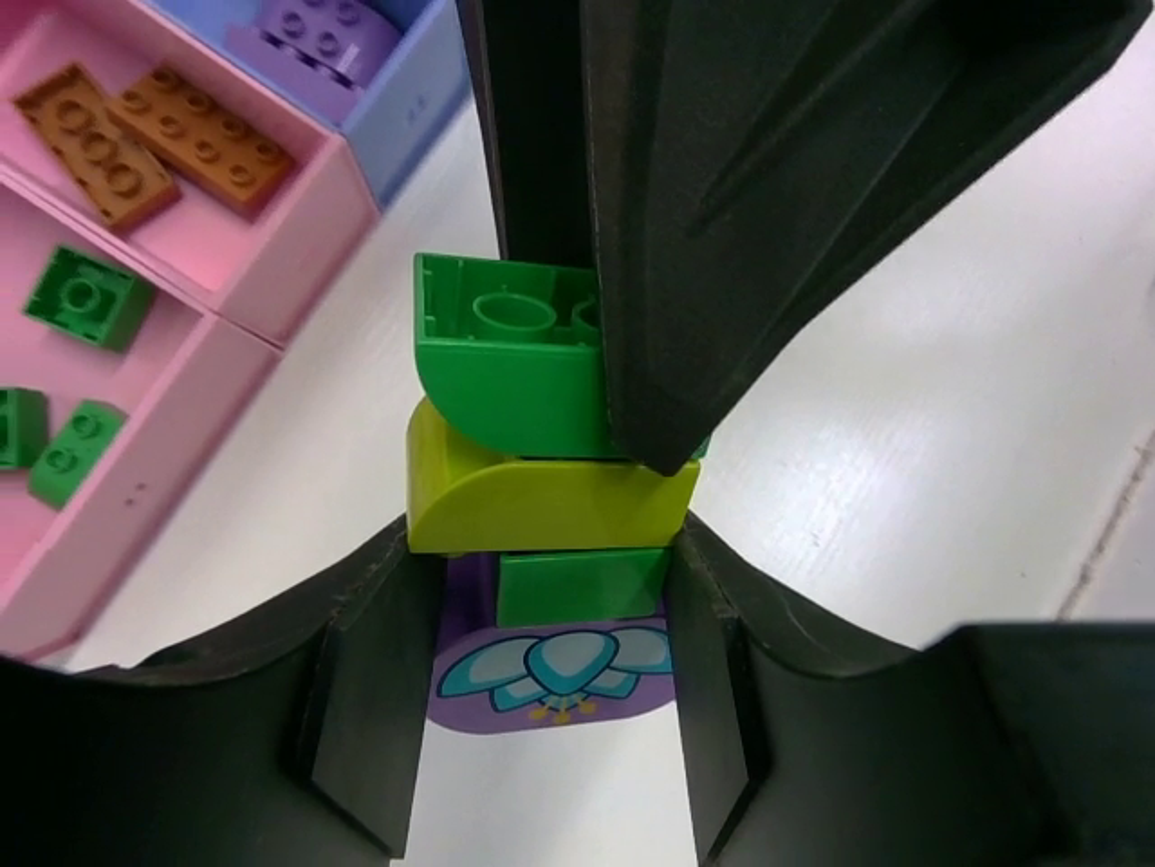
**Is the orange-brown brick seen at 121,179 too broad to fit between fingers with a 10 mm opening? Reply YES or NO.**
YES

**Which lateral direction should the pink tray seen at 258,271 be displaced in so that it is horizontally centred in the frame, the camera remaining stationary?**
right

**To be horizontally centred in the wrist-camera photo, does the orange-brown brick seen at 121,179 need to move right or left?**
right

